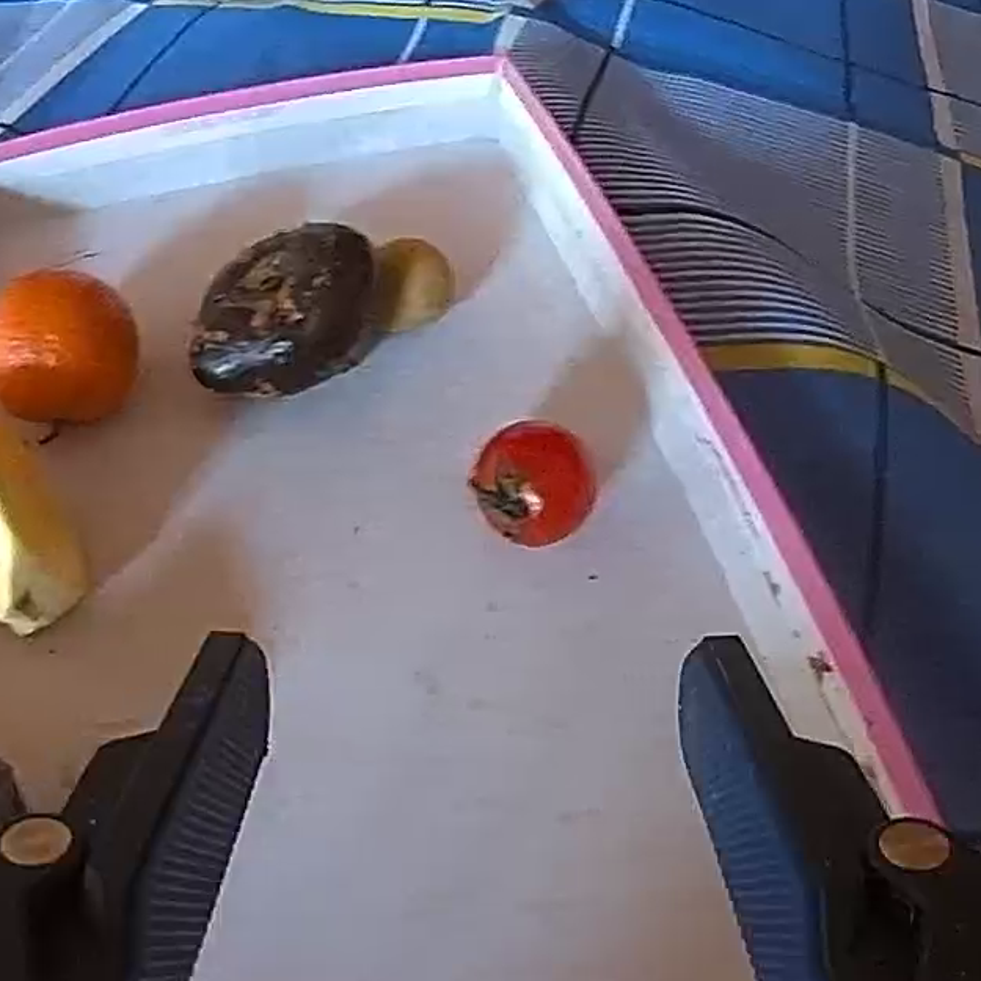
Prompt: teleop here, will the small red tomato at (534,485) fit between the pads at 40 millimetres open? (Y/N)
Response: Y

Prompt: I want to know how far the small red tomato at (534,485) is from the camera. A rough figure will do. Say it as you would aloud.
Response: one hundred ninety-one millimetres

